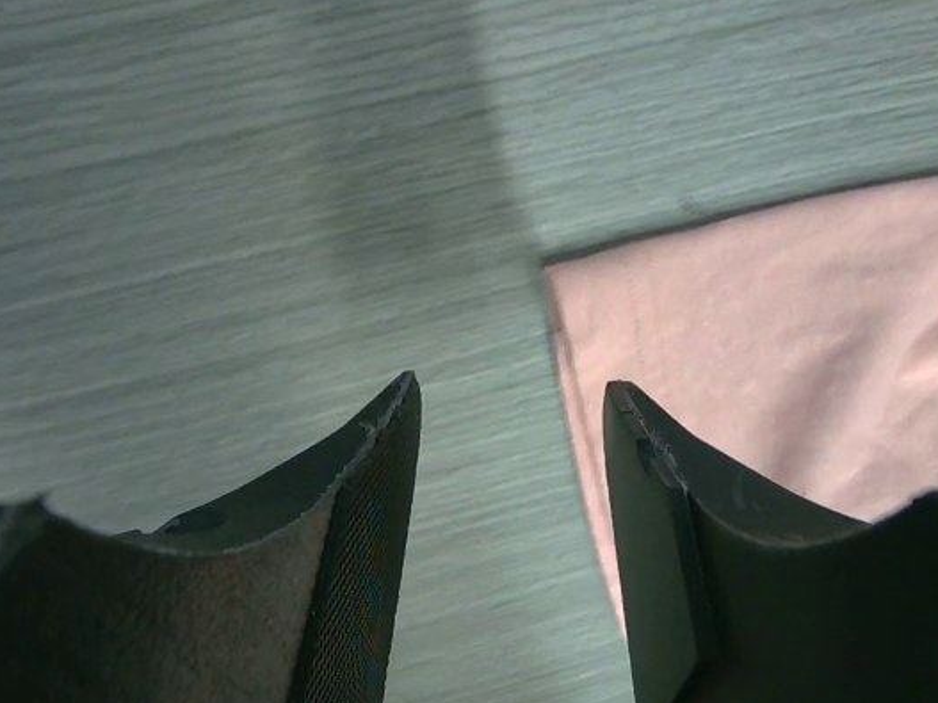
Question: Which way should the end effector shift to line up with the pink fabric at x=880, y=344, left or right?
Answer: For the pink fabric at x=880, y=344, it's right.

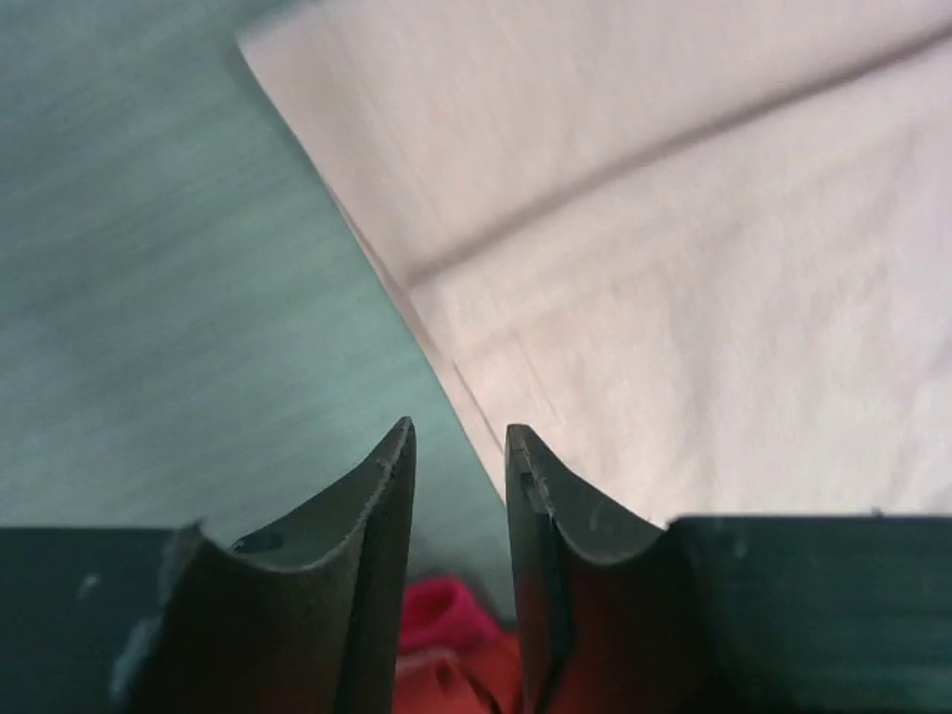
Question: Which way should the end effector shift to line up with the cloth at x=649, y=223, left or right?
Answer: For the cloth at x=649, y=223, it's right.

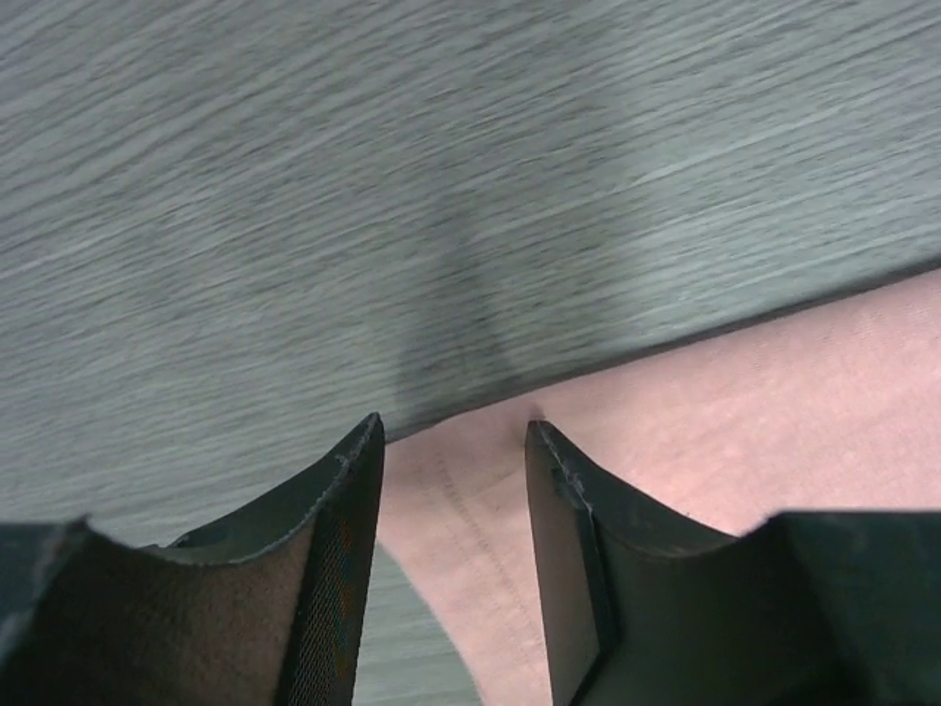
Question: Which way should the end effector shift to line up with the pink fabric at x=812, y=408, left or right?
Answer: For the pink fabric at x=812, y=408, it's right.

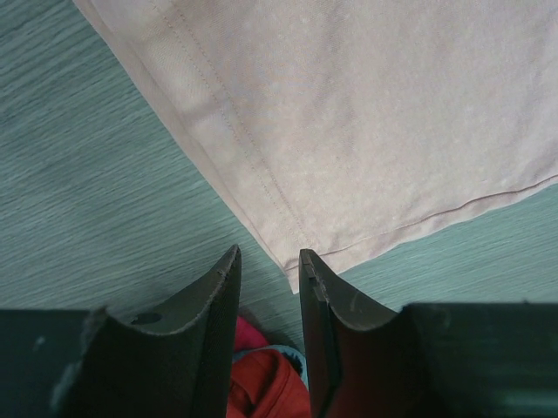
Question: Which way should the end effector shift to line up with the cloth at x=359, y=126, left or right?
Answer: For the cloth at x=359, y=126, it's right.

